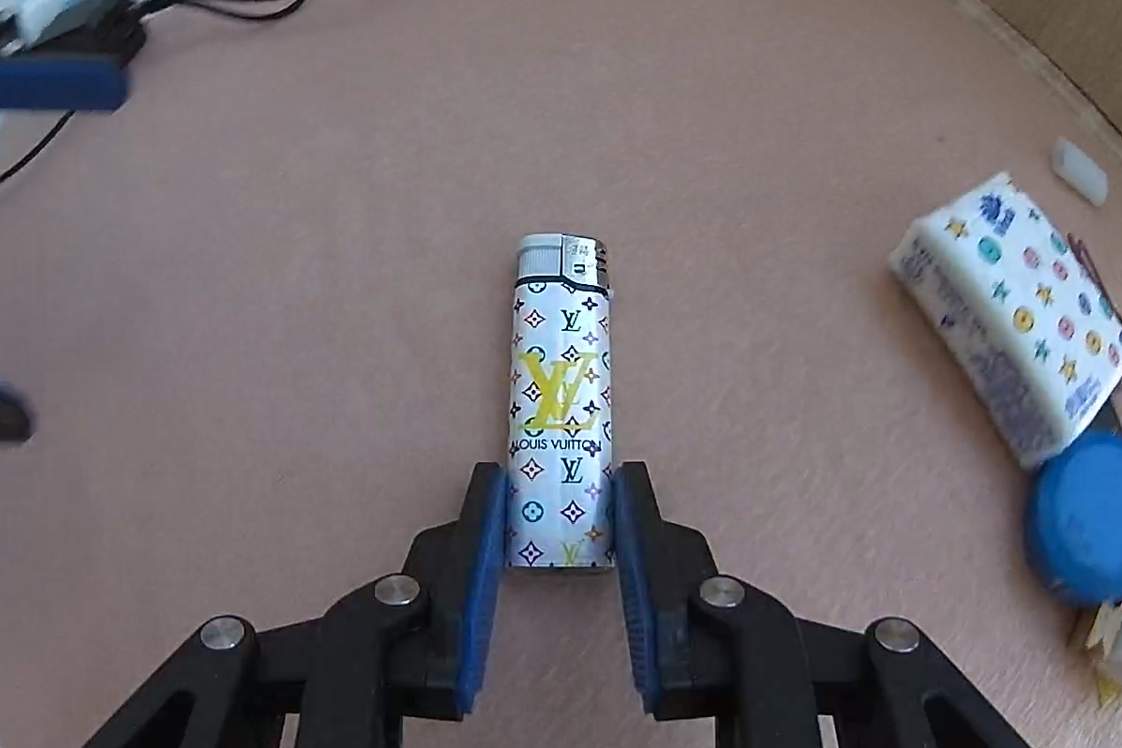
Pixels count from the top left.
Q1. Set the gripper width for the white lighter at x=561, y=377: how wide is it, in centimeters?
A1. Approximately 2.2 centimeters.

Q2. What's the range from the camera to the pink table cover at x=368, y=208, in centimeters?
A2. It's roughly 17.1 centimeters from the lens.

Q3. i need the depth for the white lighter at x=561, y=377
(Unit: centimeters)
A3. 12.5 centimeters or so.

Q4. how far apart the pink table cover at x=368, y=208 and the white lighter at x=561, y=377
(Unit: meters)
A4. About 0.089 meters.

